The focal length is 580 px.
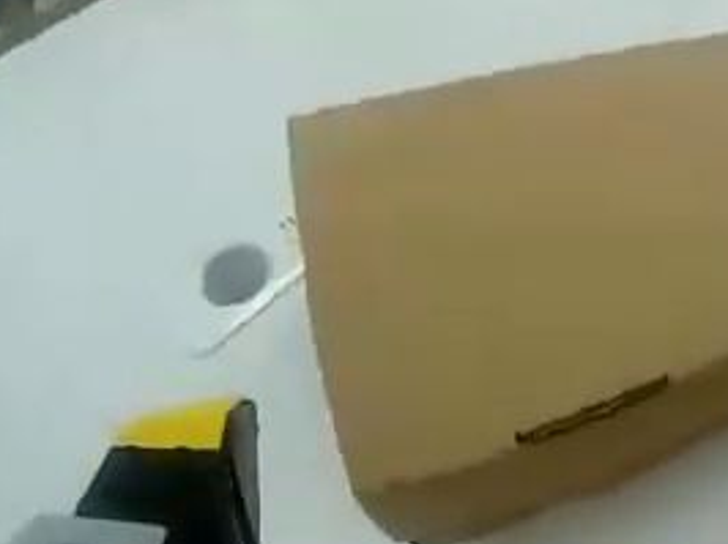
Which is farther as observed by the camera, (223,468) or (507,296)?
(507,296)

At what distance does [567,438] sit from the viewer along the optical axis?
132 mm

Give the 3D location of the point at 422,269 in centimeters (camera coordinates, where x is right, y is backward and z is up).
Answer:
(1.7, -16.7, 0.1)

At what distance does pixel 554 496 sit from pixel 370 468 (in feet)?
0.250

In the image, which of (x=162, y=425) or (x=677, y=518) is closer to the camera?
(x=162, y=425)

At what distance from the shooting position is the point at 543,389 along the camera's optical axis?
0.441 feet

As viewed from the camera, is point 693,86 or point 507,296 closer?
point 507,296

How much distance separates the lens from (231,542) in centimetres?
8.4

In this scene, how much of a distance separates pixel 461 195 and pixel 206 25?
0.463 metres

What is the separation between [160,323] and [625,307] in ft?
0.779

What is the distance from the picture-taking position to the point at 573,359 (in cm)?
13.8

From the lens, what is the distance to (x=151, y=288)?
0.315 metres

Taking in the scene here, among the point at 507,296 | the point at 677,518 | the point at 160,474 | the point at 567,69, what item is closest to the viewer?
the point at 160,474

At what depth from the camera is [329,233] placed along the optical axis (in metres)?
0.183

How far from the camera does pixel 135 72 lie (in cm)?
49.9

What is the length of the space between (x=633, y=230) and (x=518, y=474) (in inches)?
3.15

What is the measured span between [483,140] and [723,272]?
0.315 ft

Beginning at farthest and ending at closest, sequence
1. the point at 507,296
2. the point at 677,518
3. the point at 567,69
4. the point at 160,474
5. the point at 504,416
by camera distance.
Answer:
the point at 567,69 > the point at 677,518 > the point at 507,296 > the point at 504,416 > the point at 160,474

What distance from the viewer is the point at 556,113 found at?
0.663 ft

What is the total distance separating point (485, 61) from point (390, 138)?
9.35 inches

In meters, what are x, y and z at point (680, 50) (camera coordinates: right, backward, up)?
(0.140, -0.218, 0.100)

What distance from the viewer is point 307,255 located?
0.589 ft

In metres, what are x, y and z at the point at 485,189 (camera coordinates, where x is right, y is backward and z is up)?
(0.039, -0.183, 0.027)
